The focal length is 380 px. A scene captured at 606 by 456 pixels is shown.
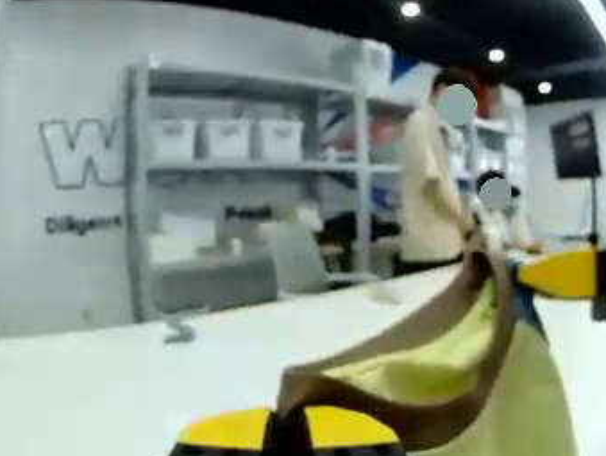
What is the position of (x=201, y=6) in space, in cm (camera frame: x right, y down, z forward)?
(-78.9, -177.3, 259.1)

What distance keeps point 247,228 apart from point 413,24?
2.904 m

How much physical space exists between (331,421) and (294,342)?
2.426 ft

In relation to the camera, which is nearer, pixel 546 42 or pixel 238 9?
pixel 238 9

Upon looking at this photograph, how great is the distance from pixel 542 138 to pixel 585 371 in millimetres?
5266

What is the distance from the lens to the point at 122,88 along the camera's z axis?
2.321 metres

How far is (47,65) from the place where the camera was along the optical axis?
199.1 centimetres

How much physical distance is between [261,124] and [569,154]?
189.6cm

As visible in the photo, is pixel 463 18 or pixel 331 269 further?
pixel 463 18

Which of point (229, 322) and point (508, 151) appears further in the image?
point (508, 151)

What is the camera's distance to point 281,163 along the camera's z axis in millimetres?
2297

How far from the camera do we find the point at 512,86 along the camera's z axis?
195.75 inches

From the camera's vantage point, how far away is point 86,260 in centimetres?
224.0

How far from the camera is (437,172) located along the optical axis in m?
1.497

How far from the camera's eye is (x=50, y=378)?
1.823 ft

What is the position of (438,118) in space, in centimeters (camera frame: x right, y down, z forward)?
(61.2, -48.9, 158.9)

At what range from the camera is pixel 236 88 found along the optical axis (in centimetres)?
248.6
